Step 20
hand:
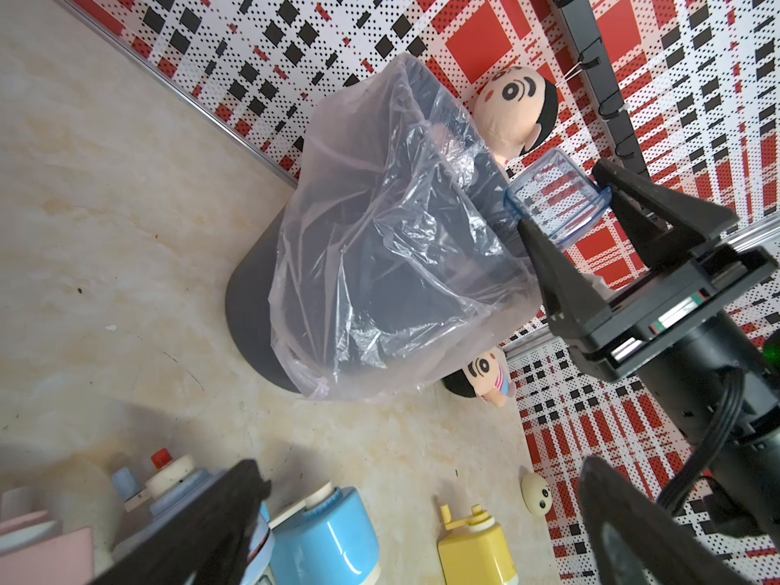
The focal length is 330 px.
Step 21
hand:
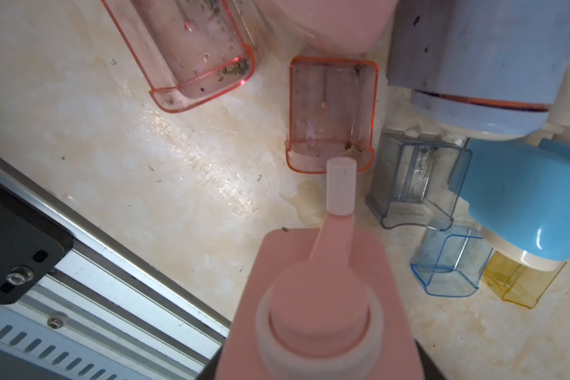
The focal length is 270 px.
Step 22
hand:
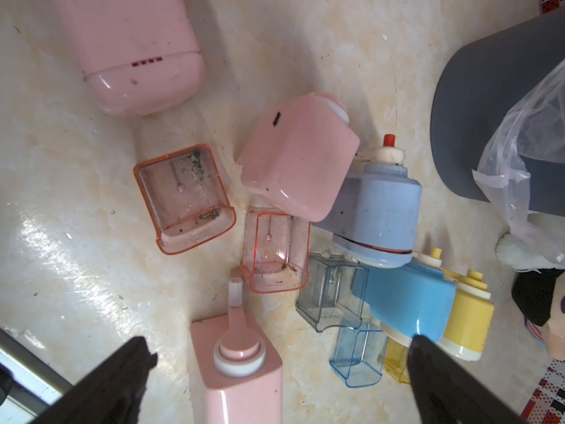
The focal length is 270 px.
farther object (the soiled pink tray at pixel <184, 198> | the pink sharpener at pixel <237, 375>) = soiled pink tray
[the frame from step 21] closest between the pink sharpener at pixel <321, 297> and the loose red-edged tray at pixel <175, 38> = pink sharpener
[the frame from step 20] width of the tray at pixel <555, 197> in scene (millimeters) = 57
